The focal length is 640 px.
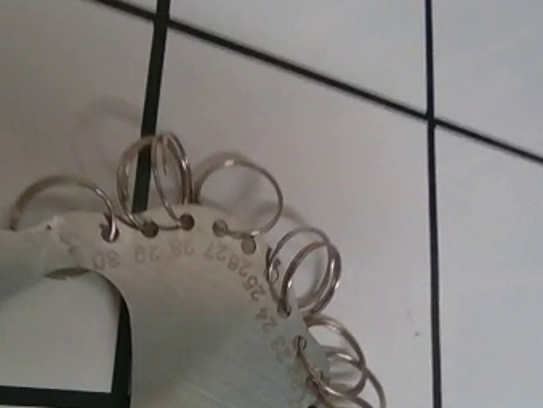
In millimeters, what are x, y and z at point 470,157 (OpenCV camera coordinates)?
(71, -17, 227)

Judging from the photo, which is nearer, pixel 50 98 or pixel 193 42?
pixel 50 98

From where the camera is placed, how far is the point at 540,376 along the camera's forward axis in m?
0.219

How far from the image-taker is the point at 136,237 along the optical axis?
15.5cm

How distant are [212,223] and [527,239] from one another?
0.129m

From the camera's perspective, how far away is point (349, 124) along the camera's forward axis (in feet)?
0.659

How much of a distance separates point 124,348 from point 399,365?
85mm

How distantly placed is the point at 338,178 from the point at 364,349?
2.03 inches

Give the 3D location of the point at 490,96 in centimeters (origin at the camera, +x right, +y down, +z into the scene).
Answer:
(8.4, -4.1, 24.2)

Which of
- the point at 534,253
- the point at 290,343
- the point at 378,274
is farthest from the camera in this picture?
the point at 534,253

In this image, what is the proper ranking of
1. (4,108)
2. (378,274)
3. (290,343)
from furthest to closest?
1. (378,274)
2. (290,343)
3. (4,108)

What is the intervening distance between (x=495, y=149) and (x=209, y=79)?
0.118m

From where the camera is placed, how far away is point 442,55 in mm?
233

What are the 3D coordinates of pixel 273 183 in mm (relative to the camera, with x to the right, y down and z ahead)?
(1, -6, 179)

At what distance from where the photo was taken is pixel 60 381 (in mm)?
137

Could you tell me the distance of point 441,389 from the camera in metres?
0.194

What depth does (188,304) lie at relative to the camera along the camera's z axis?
0.516ft

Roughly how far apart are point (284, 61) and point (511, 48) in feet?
0.376

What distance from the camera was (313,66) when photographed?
0.652 feet

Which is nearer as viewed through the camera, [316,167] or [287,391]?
[287,391]

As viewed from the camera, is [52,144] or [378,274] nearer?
[52,144]

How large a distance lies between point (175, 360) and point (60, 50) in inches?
3.19

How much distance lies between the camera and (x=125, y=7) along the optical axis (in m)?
0.169
